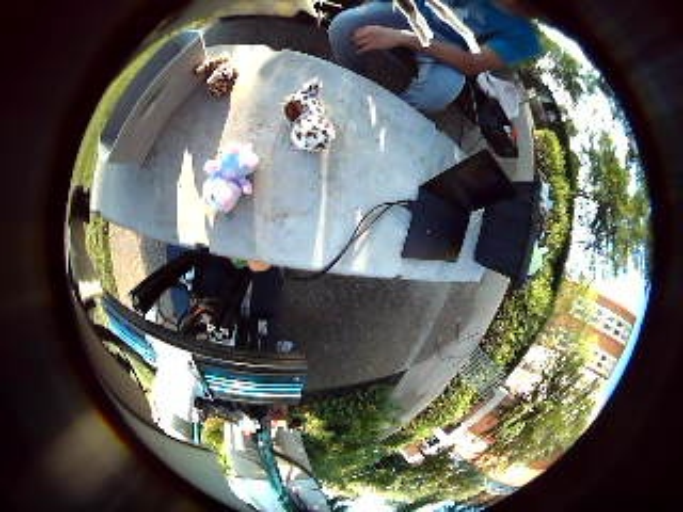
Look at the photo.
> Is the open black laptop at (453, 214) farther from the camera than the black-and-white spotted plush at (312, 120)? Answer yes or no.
yes
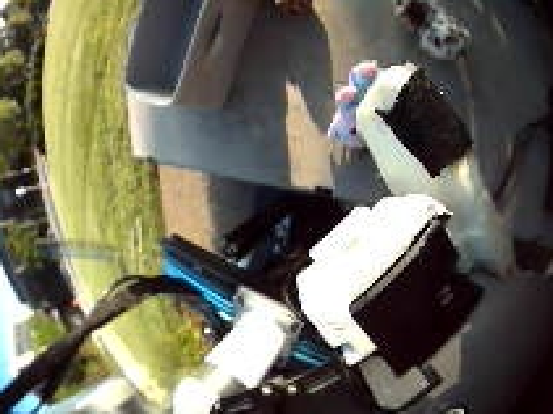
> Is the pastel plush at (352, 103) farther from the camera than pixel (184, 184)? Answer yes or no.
no
